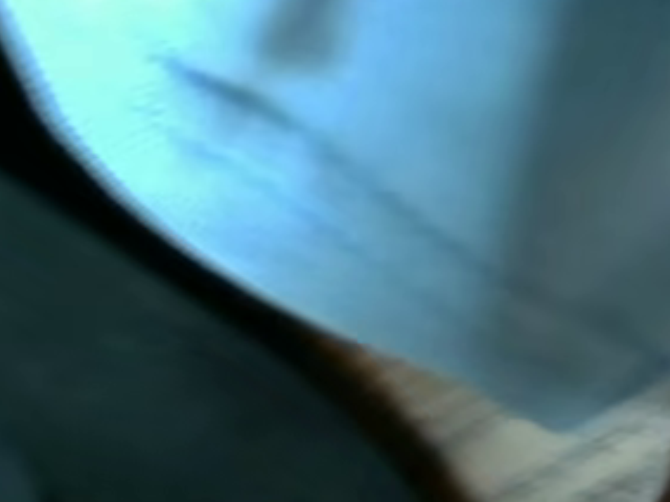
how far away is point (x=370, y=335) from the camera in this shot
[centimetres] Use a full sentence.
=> The camera sees point (x=370, y=335) at a depth of 7.6 centimetres.
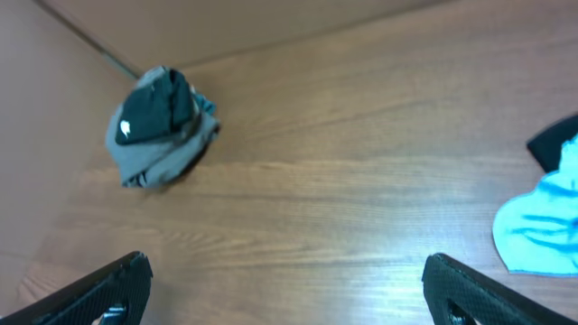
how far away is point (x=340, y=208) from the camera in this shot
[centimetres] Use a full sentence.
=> The camera sees point (x=340, y=208) at a depth of 49.9 centimetres.
